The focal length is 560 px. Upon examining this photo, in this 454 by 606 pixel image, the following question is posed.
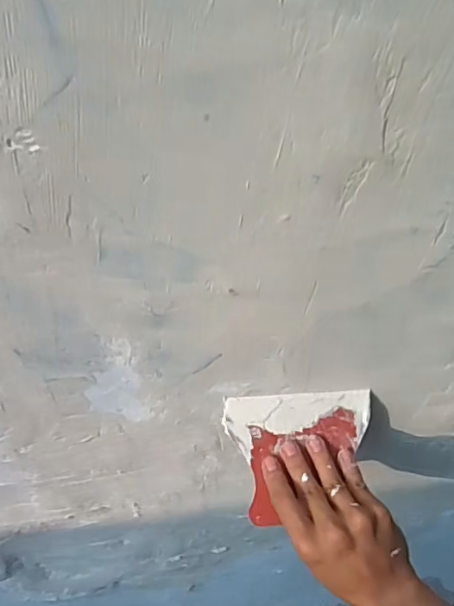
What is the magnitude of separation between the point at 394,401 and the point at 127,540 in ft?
1.299

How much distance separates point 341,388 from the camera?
45.8 centimetres

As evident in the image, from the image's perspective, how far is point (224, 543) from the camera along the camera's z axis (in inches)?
28.66

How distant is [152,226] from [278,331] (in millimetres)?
126

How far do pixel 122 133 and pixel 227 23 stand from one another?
0.223 feet

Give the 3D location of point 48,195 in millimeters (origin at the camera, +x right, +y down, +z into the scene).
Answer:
(-87, -50, 300)

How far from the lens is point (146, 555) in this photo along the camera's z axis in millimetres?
722

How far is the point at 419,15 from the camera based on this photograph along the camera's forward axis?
25.2 centimetres

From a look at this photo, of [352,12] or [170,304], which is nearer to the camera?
[352,12]

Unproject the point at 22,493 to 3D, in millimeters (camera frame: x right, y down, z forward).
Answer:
(-195, 188, 536)

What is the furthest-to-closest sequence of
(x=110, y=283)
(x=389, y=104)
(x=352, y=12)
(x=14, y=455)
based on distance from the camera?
(x=14, y=455), (x=110, y=283), (x=389, y=104), (x=352, y=12)

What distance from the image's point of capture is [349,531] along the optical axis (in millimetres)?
378

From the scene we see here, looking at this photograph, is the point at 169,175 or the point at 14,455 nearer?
the point at 169,175

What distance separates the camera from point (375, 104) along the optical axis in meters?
0.278

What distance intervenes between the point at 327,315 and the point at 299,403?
102 millimetres

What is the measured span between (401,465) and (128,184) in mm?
444

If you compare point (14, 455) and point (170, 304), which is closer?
point (170, 304)

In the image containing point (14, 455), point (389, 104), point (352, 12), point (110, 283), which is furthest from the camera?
point (14, 455)

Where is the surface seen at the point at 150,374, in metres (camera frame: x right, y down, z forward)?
(-0.055, 0.057, 0.419)

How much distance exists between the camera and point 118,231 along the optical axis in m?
0.320

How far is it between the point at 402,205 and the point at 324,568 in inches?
9.99

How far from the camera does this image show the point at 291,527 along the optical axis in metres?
0.391

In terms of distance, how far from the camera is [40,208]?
0.305 meters
